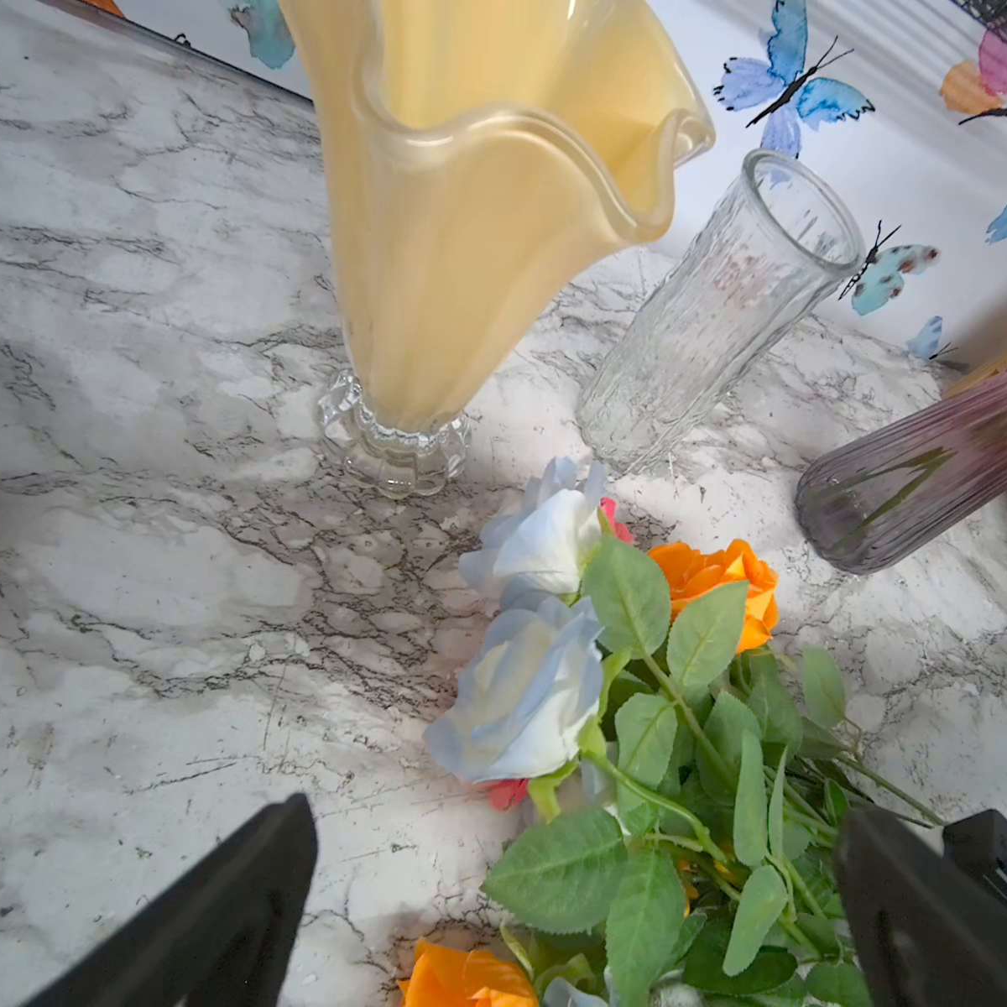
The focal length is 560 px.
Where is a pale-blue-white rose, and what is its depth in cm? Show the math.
Position in the image: (507, 732)
Opposite edges: (474, 658), (583, 725)
Apparent span = √((583 − 474)² + (725 − 658)²) = 128 px
Real span ≈ 5.1 cm
Distance = focal length × real span / apparent span = 560 × 5.1 / 128 = 22.3 cm
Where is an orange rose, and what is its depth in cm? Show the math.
Position in the image: (456, 977)
Opposite edges: (412, 973), (523, 973)
Apparent span = 523 − 412 = 111 px
Real span ≈ 4.3 cm
Distance = focal length × real span / apparent span = 560 × 4.3 / 111 = 21.7 cm
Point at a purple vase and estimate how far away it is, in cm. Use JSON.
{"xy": [887, 491], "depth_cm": 41.3}
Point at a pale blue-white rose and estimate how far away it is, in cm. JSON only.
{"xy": [540, 540], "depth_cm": 25.5}
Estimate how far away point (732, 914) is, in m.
0.241
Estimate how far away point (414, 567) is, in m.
0.317
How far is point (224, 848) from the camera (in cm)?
8.2
